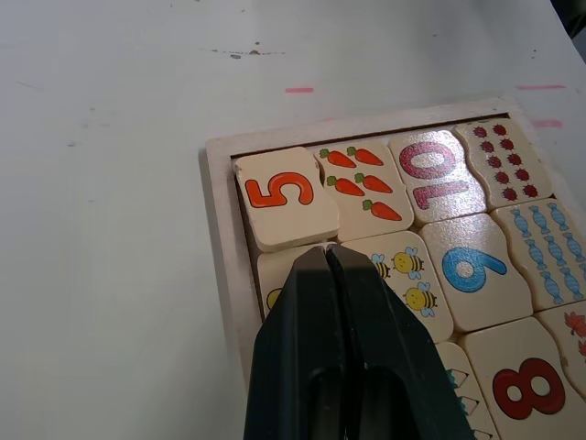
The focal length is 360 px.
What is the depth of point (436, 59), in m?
0.161
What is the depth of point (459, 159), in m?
0.134
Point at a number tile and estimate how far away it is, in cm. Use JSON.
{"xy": [487, 293], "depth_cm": 11.3}
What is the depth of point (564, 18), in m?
0.178
